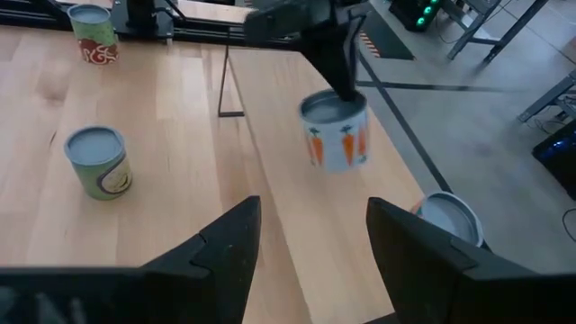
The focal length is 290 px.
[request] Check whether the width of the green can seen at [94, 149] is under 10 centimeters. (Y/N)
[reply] Y.
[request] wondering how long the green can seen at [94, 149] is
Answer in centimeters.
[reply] Around 10.0 centimeters.
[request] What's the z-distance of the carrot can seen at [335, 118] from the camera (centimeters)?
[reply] Around 27.8 centimeters.
